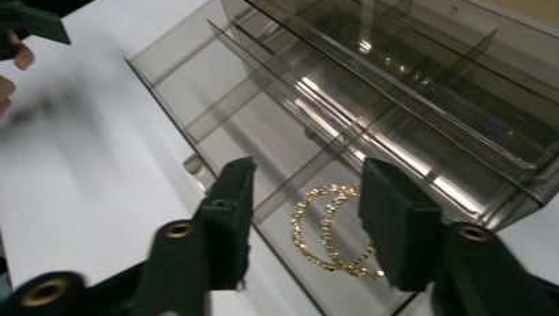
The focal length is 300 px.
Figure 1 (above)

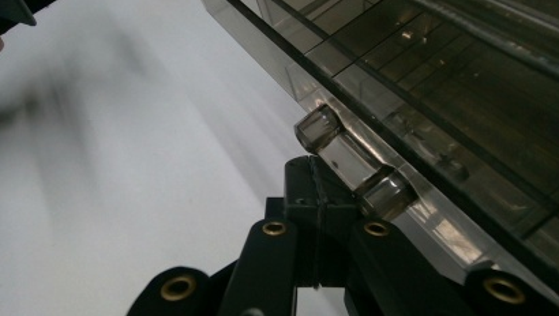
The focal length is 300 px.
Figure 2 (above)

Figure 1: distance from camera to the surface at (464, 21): 238 millimetres.
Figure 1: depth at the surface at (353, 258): 204 millimetres.
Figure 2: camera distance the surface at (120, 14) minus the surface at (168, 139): 101 millimetres.
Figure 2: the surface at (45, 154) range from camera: 246 millimetres.
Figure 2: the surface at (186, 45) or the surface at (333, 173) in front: The surface at (333, 173).
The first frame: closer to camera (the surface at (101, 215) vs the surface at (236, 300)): The surface at (236, 300).
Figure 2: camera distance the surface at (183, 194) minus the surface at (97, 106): -65 millimetres.
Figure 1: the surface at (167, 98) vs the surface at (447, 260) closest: The surface at (447, 260).
